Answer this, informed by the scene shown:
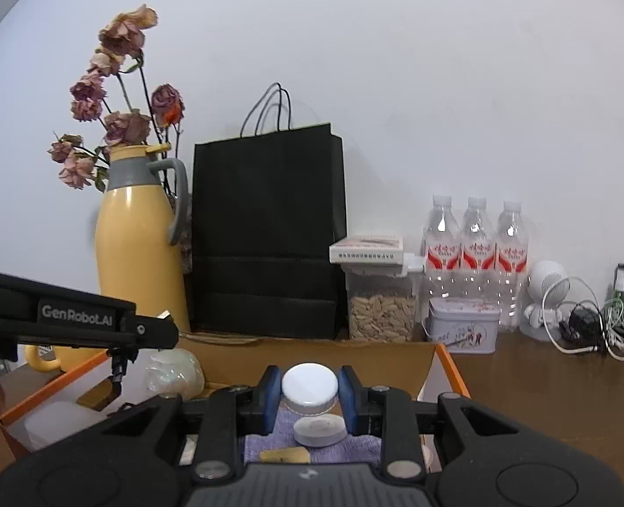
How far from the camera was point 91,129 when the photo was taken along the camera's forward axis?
0.708 m

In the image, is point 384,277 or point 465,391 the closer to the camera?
point 465,391

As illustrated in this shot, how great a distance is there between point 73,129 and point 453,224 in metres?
1.024

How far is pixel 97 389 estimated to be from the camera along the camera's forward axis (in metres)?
0.239

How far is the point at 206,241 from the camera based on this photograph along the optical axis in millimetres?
536

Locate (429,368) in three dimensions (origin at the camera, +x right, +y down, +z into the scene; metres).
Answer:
(0.116, 0.110, 0.290)

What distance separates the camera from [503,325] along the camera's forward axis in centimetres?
47.9

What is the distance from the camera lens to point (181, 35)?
0.610 m

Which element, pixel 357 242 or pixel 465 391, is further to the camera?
pixel 357 242

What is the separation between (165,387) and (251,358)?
0.096 meters

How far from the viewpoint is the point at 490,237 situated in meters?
0.483

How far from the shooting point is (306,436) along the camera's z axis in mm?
197

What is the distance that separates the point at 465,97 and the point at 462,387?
0.508 meters

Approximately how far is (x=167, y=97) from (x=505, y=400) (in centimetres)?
61.7

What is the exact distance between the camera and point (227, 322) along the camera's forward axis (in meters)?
0.530

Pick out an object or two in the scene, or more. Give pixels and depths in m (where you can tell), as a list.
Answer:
- box (397, 358): 0.295 m
- white round container (320, 432): 0.201 m
- white lid (309, 382): 0.126 m
- purple cloth (259, 441)

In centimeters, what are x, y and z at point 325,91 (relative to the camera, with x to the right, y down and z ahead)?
(2.6, -30.3, 55.5)

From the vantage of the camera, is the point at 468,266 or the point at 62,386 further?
the point at 468,266
